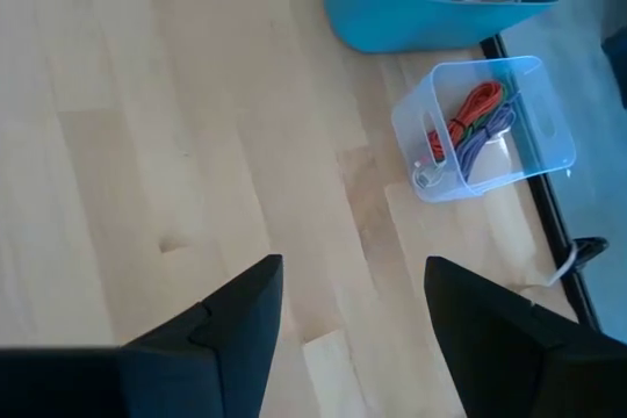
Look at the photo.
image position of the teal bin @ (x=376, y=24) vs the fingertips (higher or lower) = Higher.
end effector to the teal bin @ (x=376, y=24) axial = 32.5 cm.
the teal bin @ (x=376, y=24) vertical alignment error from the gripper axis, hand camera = Up by 9.5 cm.
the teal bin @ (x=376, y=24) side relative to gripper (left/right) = Right.
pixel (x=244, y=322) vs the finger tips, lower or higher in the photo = Lower.
